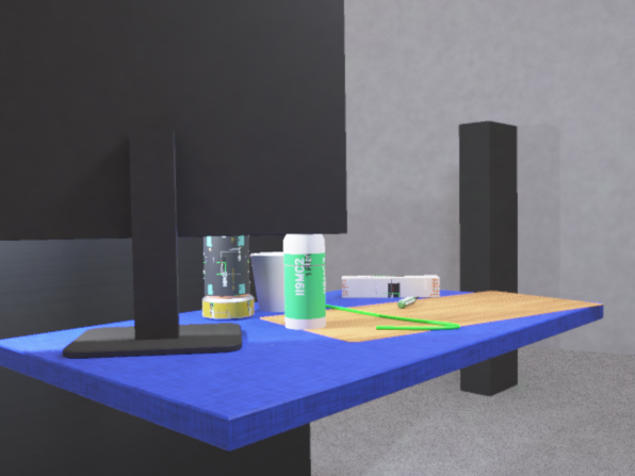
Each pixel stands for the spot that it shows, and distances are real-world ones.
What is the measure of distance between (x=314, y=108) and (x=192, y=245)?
637 mm

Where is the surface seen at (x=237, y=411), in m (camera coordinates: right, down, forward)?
(-0.069, 0.150, 0.559)

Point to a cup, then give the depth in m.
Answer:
(270, 280), 1.115 m

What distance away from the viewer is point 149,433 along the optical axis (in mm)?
1350

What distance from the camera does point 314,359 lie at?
755 millimetres

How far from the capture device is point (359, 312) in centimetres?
108.1

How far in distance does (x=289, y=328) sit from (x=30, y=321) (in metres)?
0.52

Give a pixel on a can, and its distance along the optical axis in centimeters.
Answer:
(228, 309), 103.3 centimeters

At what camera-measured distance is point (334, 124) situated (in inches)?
34.82

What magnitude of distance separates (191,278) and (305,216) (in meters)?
0.61

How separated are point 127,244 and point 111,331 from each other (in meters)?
0.43

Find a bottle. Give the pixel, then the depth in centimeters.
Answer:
(305, 281), 94.3 centimeters

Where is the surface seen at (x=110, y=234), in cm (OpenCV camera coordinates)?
(-27.2, -0.4, 85.1)

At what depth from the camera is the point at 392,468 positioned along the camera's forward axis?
82.45 inches

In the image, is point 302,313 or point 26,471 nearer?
point 302,313

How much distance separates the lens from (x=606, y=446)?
7.415 ft

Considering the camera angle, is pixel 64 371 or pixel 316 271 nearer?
pixel 64 371

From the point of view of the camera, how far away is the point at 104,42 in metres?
0.84

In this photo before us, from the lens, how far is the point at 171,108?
0.85 metres
